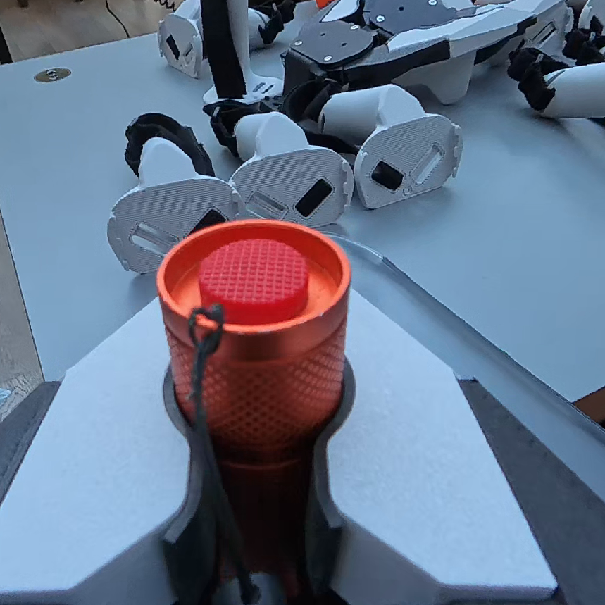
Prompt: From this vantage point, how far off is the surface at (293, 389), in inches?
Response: 2.9 inches.

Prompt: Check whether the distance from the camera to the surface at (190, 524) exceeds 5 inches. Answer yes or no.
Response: No.

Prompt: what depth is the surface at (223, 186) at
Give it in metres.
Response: 0.288 metres.

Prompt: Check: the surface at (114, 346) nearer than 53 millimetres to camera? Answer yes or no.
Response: No.

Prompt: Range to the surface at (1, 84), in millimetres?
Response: 516 millimetres.

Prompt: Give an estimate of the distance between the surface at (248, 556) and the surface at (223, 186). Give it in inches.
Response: 8.7 inches.

